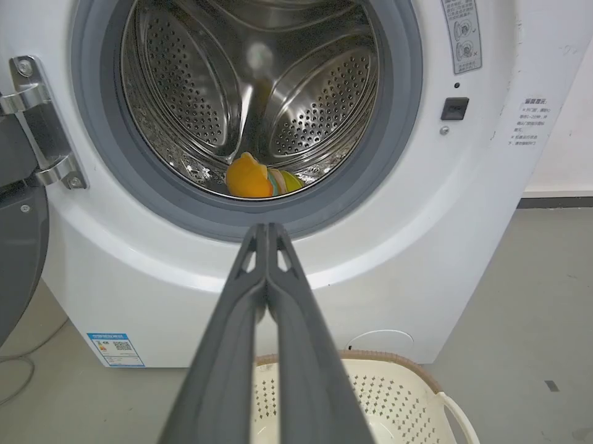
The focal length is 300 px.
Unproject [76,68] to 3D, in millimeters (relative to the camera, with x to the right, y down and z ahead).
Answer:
(-207, -144, 259)

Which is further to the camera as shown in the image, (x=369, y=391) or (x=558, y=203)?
(x=558, y=203)

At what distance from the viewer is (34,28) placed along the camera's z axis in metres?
0.238

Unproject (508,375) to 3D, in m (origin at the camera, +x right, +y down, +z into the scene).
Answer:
(0.393, 0.288, 0.581)

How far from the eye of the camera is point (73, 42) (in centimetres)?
24.7

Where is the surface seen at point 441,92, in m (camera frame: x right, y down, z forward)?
(0.140, -0.125, 0.296)

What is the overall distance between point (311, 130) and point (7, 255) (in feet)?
1.974

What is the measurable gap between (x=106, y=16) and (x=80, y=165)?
158 mm

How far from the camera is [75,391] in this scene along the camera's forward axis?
0.532 metres

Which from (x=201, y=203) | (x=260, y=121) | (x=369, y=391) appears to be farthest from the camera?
(x=260, y=121)

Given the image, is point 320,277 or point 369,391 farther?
point 369,391

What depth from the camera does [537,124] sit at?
0.299m

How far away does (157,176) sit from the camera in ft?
1.241

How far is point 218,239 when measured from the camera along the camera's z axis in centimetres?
39.3

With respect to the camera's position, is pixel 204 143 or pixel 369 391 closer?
pixel 369 391

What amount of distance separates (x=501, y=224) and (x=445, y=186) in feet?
0.284

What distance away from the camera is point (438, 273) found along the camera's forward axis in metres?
0.417

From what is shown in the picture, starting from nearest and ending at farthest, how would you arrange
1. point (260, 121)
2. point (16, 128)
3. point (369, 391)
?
point (16, 128) → point (369, 391) → point (260, 121)

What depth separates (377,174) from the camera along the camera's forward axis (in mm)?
343

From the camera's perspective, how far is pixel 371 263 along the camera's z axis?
15.96 inches

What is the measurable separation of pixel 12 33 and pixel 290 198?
349 mm

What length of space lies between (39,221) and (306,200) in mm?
308

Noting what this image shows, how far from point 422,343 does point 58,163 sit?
1.904ft
